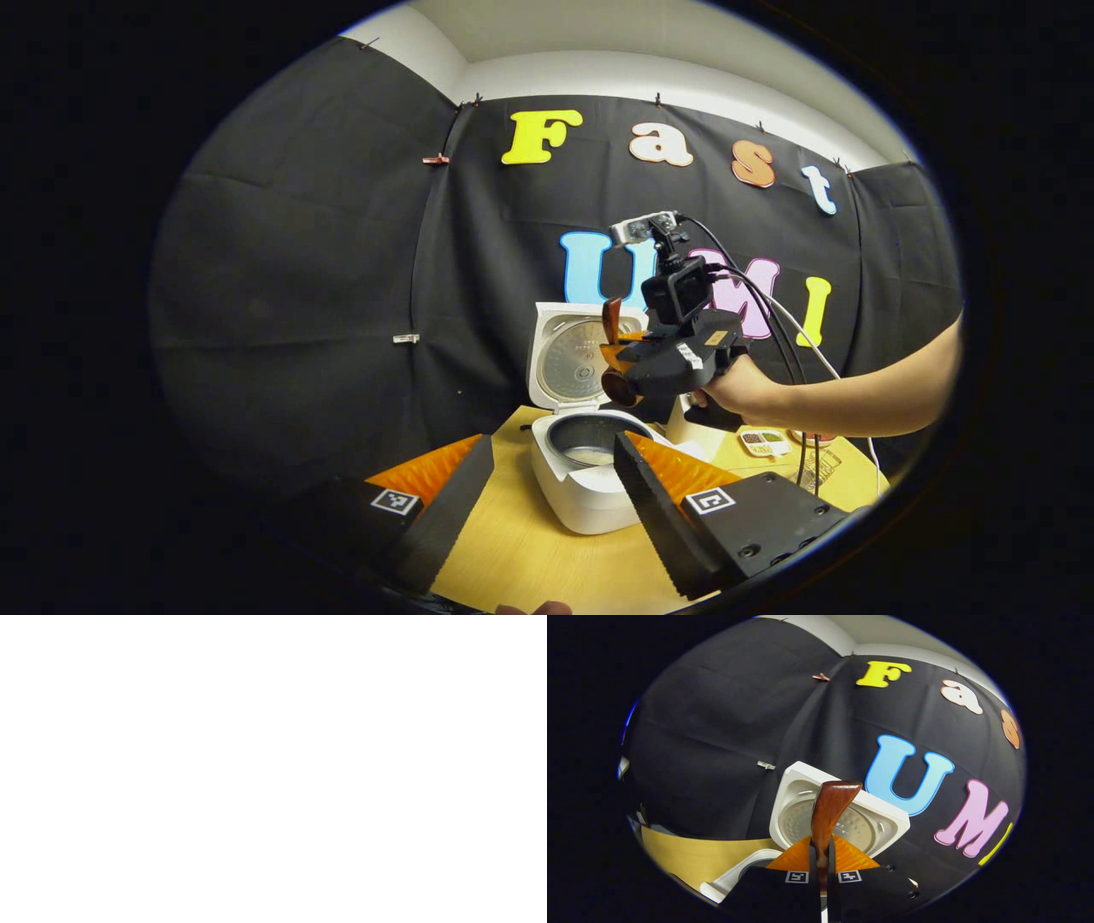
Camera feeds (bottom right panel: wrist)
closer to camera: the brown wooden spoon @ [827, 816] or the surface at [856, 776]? The brown wooden spoon @ [827, 816]
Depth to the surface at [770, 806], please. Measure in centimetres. Approximately 74.4 centimetres
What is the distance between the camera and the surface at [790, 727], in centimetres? Approximately 73.4 centimetres
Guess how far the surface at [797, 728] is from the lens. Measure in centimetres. Approximately 70.3 centimetres
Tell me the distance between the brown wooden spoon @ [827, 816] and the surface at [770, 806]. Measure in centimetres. Approximately 73.4 centimetres
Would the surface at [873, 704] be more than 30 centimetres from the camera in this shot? Yes
